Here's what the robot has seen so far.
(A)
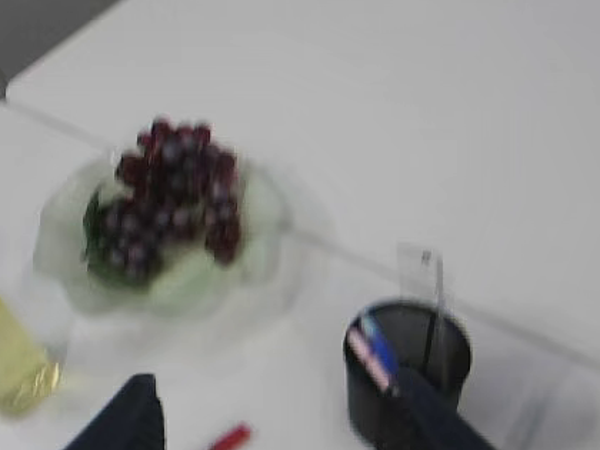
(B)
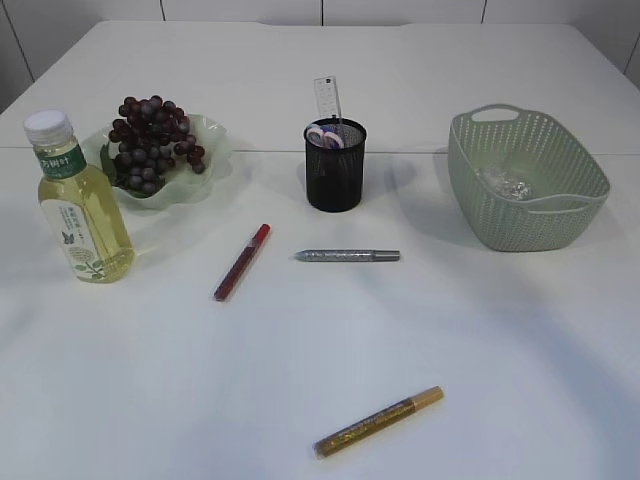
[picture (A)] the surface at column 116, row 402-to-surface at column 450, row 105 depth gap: 0.669 meters
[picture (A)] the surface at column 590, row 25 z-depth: 0.848 meters
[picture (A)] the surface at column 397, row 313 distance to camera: 0.492 meters
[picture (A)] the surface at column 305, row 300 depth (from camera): 0.615 meters
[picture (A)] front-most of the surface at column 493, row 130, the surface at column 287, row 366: The surface at column 287, row 366
